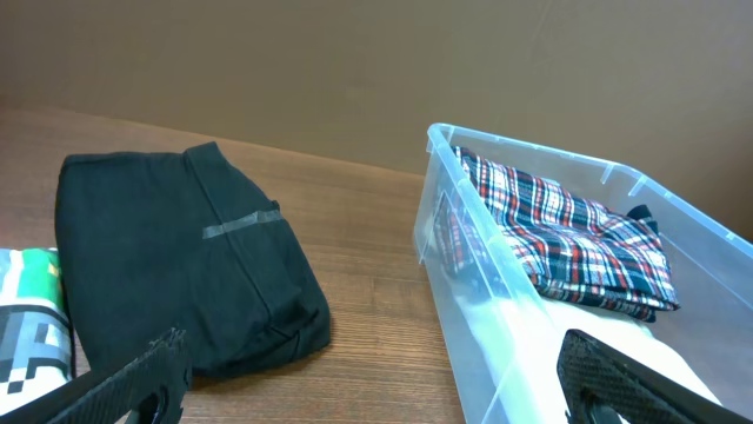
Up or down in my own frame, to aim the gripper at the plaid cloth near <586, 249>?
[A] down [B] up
[A]
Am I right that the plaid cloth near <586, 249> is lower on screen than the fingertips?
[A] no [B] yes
[A]
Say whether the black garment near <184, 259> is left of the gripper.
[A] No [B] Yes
[B]
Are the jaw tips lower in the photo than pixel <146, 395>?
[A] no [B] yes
[A]
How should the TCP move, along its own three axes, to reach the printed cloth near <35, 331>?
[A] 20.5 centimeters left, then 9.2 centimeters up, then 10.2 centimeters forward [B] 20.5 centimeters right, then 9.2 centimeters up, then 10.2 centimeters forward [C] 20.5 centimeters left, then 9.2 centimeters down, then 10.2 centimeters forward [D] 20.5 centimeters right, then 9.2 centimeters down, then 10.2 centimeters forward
[C]
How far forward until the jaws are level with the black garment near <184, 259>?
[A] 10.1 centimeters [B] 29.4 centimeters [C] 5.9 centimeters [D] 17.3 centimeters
[D]
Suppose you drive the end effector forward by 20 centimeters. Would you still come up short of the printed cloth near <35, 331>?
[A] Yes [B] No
[B]
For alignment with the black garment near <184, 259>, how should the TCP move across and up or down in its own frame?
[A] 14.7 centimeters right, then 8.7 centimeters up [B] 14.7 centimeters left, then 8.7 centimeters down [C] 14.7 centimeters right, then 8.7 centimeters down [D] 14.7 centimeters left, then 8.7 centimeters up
[B]
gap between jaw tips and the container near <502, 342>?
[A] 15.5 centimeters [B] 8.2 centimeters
[A]
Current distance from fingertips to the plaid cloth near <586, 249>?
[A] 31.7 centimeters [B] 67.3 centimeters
[A]
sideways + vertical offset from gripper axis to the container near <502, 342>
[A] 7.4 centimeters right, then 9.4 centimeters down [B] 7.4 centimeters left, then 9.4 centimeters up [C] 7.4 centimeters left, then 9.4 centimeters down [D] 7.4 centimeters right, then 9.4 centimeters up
[A]
